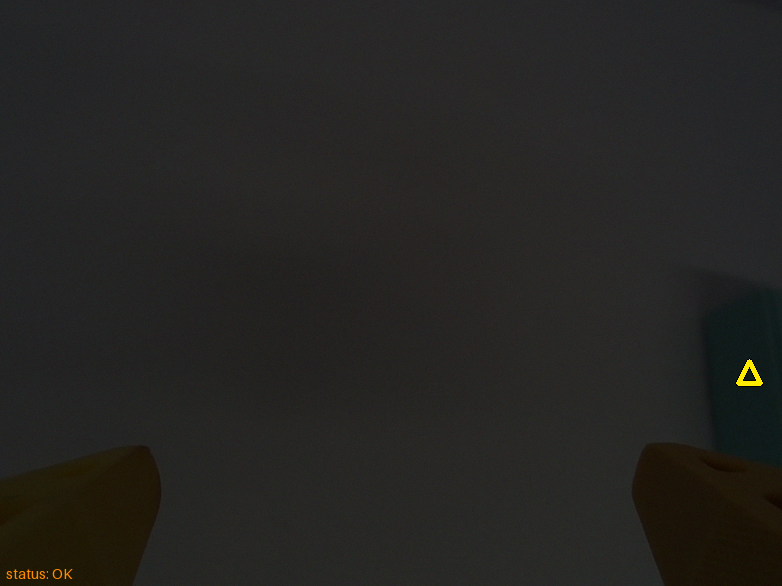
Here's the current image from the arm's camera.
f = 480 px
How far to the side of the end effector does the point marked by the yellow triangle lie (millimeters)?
Right by 187 mm
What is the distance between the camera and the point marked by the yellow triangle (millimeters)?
250 mm
